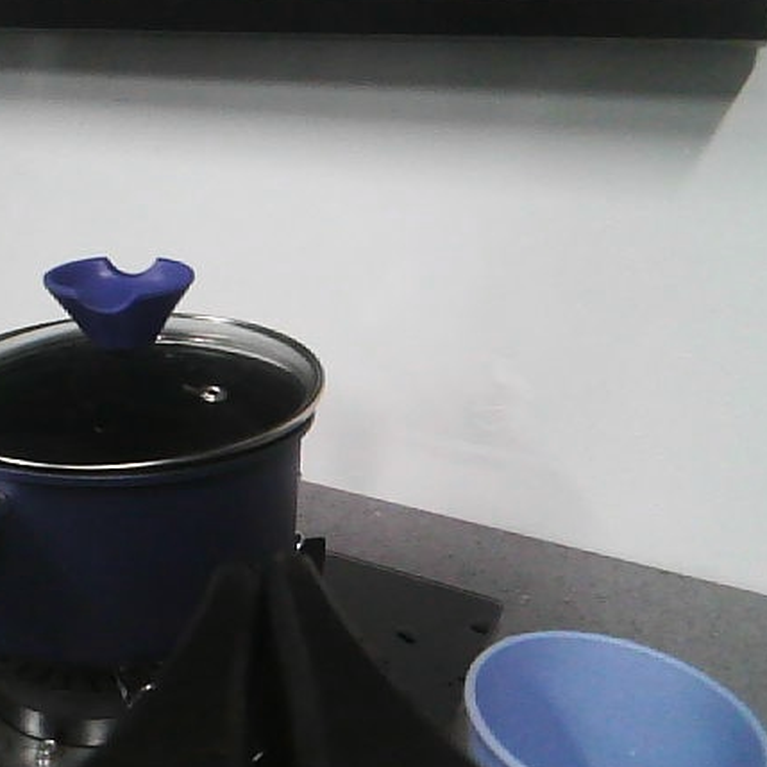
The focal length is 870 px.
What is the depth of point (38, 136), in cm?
67.0
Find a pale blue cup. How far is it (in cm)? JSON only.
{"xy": [621, 753], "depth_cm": 30.4}
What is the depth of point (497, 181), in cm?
53.1
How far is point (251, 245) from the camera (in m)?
0.61
